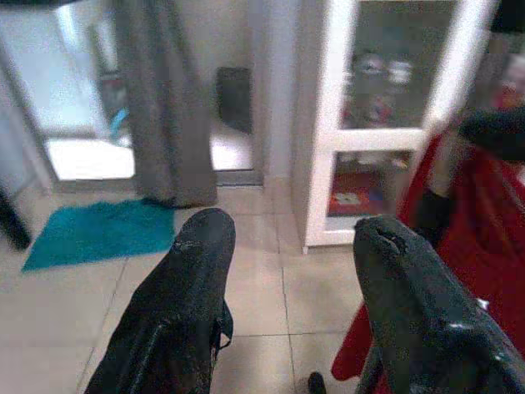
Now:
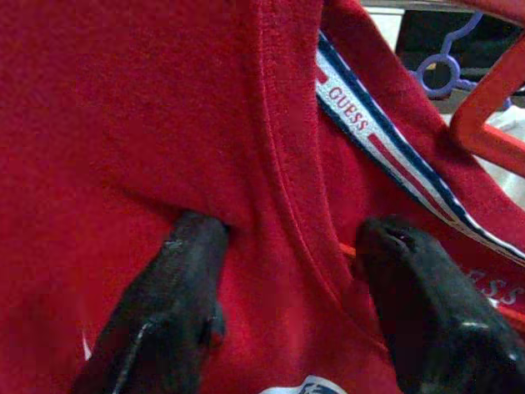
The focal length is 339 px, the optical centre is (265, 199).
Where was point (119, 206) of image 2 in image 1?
out of view
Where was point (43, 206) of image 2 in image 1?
out of view
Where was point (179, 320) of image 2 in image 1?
on the gripper
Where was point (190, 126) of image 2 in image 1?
out of view
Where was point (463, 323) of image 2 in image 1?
on the gripper
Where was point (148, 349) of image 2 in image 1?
on the gripper
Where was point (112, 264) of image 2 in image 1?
out of view
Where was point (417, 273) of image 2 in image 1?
on the gripper
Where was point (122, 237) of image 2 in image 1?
out of view
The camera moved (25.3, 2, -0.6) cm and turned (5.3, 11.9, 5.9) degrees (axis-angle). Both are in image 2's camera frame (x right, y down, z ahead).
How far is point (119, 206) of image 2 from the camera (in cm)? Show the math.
Same point in image 1: out of view, so can't triangulate
Depth by eye ~ 9.1 cm
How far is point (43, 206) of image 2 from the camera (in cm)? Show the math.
Same point in image 1: out of view, so can't triangulate
Depth by eye ~ 8.9 cm
